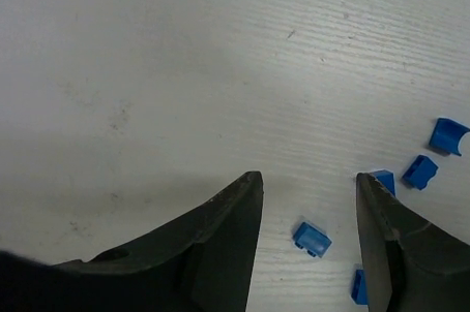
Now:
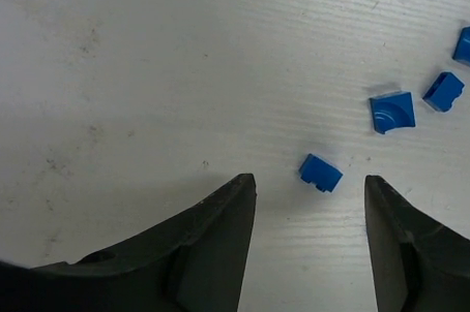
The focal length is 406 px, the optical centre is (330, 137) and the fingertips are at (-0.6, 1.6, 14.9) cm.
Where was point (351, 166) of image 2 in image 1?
[338, 234]
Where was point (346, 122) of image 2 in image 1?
[335, 196]
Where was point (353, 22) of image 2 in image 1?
[347, 110]
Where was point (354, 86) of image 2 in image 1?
[344, 165]
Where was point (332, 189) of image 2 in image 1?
[322, 255]
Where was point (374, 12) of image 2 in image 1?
[365, 103]
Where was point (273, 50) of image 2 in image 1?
[278, 132]
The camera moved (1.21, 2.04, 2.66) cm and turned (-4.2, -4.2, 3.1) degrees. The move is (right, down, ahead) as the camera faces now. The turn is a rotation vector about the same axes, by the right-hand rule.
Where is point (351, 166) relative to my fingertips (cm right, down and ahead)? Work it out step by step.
Match in image 1: (338, 234)
Lens distortion: small
Without the rotation = (338, 234) rotated by (4.2, 4.2, -3.1) degrees = (372, 202)
Shift in y = 202 - 166 = 36 px
Pixels from centre = 202 - 137 = 65 px
Depth = (focal length * move down - pixels from centre * move ahead) / shift = (406 * 2.04 - 65 * 2.66) / 36 = (828.24 - 172.9) / 36 = 655.34 / 36 = 18.2 cm
Right of the camera = (x - centre x) * depth / focal length = (351 - 330) * 18.2 / 406 = 0.9 cm
Down from the camera = (y - centre y) * depth / focal length = (166 - 137) * 18.2 / 406 = 1.3 cm
From the fingertips = (right, down, depth) - fingertips = (0.9, 1.3, 18.2) - (-0.6, 1.6, 14.9) = (1.5, -0.3, 3.3) cm
Would closing now pinch that exact spot? no
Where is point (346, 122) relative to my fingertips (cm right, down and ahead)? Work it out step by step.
Match in image 1: (335, 196)
Lens distortion: small
Without the rotation = (335, 196) rotated by (4.2, 4.2, -3.1) degrees = (367, 165)
Shift in y = 165 - 122 = 43 px
Pixels from centre = 165 - 137 = 28 px
Depth = (focal length * move down - pixels from centre * move ahead) / shift = (406 * 2.04 - 28 * 2.66) / 43 = (828.24 - 74.48) / 43 = 753.76 / 43 = 17.5 cm
Right of the camera = (x - centre x) * depth / focal length = (346 - 330) * 17.5 / 406 = 0.7 cm
Down from the camera = (y - centre y) * depth / focal length = (122 - 137) * 17.5 / 406 = -0.6 cm
From the fingertips = (right, down, depth) - fingertips = (0.7, -0.6, 17.5) - (-0.6, 1.6, 14.9) = (1.3, -2.2, 2.6) cm
Would closing now pinch that exact spot? no
